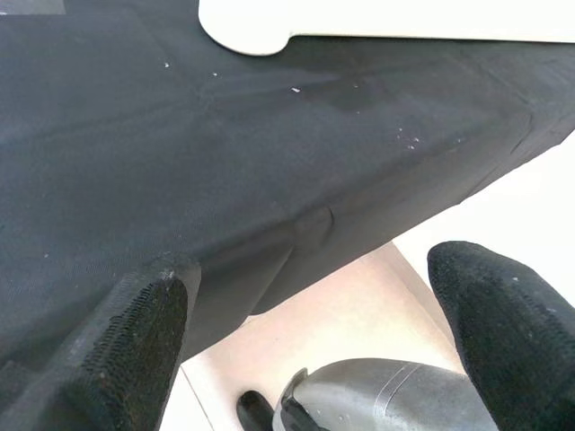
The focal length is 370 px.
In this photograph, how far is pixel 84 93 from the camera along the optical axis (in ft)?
0.535

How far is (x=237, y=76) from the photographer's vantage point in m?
0.203

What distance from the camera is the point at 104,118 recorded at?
0.160 metres

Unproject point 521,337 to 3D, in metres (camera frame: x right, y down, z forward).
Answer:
(0.043, 0.021, 0.067)

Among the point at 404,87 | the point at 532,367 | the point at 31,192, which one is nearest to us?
the point at 532,367

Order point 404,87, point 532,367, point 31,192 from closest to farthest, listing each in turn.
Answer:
point 532,367 → point 31,192 → point 404,87

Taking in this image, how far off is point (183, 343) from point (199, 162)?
96 millimetres

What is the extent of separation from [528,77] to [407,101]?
17.8 cm

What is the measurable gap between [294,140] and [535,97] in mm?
262

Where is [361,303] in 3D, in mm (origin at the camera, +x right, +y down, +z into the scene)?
(206, 234, 1015)

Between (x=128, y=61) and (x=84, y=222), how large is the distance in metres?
0.090

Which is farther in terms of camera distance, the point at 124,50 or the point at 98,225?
the point at 124,50

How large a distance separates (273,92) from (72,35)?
10.1cm

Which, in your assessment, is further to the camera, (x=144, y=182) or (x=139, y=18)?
(x=139, y=18)

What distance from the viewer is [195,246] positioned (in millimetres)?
149

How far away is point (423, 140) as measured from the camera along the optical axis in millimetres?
238

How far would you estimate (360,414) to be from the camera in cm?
35.1

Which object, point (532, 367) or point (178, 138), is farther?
point (178, 138)

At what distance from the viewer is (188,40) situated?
20.3 centimetres

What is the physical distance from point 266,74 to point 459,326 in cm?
17.5

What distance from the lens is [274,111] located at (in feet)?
0.655

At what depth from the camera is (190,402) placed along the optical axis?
732 millimetres

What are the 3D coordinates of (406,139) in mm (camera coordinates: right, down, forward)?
(75, -50, 231)
